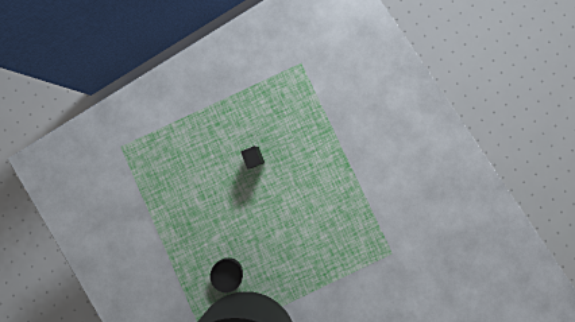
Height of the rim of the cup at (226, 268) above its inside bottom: 0.036 m
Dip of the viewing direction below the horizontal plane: 89°
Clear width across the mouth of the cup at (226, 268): 0.055 m
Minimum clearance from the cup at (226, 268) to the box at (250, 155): 0.163 m
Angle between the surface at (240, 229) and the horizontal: 0°
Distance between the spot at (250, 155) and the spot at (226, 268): 0.229 m
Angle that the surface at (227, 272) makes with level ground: 1°
